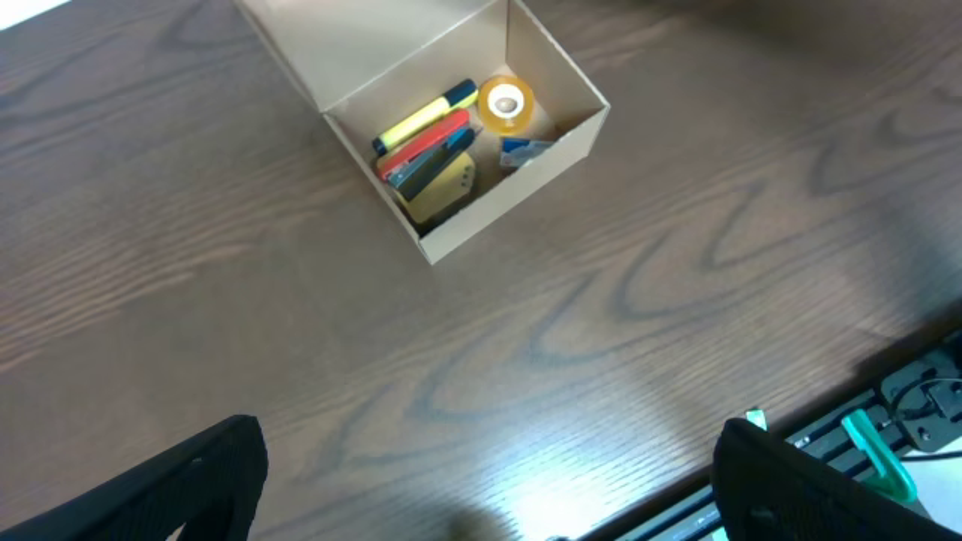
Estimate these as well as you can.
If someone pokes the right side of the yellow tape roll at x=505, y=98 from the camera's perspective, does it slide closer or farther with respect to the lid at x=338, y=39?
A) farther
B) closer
B
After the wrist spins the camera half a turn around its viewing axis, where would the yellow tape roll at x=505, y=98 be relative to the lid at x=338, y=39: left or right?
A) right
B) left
B
